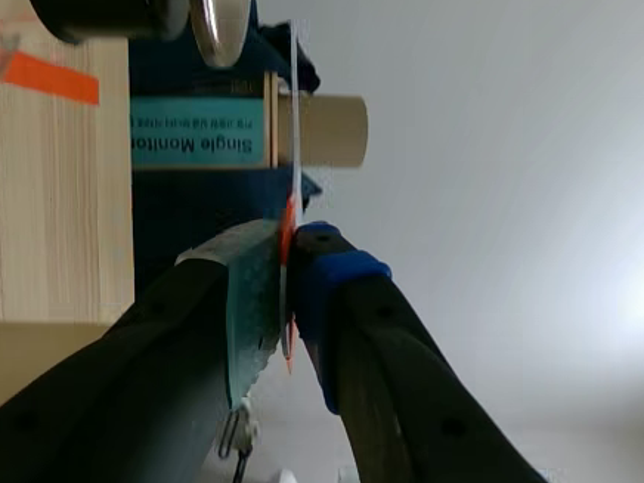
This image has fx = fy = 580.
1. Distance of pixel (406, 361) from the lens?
3.1 inches
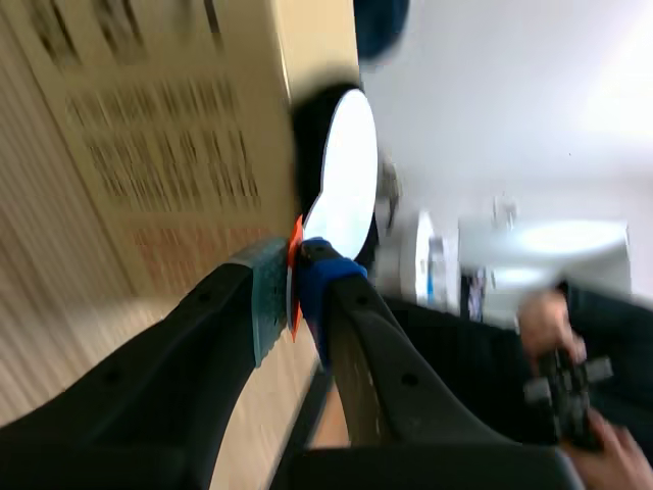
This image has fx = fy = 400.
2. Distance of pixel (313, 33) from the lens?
5.5 inches
